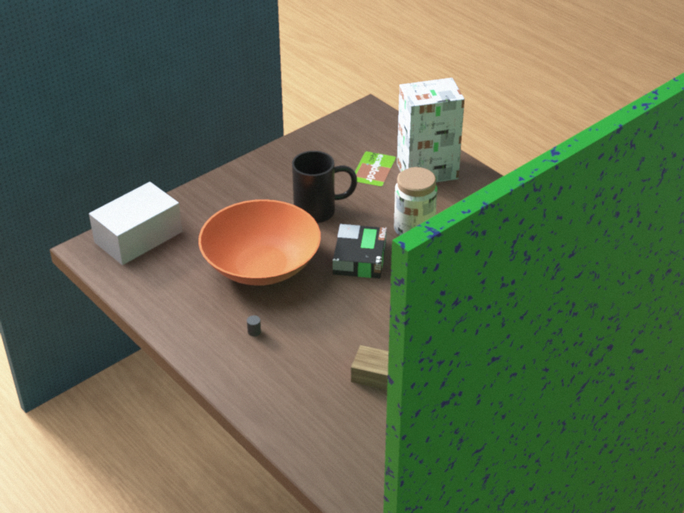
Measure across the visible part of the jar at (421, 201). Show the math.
True span ~ 6.2 cm
Edges: (394, 201), (436, 202)
Span in the image = sqrt((436 - 394)**2 + (202 - 201)**2) = 42 px
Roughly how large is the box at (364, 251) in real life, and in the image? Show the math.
True span ~ 7.4 cm
Edges: (335, 249), (384, 253)
Span in the image = sqrt((384 - 335)**2 + (253 - 249)**2) = 49 px
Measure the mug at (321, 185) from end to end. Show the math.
True span ~ 9.7 cm
Edges: (292, 162), (339, 199)
Span in the image = sqrt((339 - 292)**2 + (199 - 162)**2) = 60 px
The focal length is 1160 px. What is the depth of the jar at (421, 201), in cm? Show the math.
Depth = focal length * true span / span in the image = 1160 * 6.2 / 42 = 171.2 cm
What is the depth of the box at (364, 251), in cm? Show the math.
Depth = focal length * true span / span in the image = 1160 * 7.4 / 49 = 175.2 cm
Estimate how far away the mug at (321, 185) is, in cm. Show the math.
Depth = focal length * true span / span in the image = 1160 * 9.7 / 60 = 187.5 cm
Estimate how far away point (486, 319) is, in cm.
115.0
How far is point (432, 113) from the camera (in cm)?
181.6
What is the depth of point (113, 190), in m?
2.20
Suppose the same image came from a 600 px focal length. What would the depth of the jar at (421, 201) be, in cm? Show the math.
Depth = focal length * true span / span in the image = 600 * 6.2 / 42 = 88.6 cm
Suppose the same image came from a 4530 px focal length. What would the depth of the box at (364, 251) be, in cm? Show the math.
Depth = focal length * true span / span in the image = 4530 * 7.4 / 49 = 684.1 cm
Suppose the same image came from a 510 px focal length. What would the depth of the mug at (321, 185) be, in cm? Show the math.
Depth = focal length * true span / span in the image = 510 * 9.7 / 60 = 82.5 cm
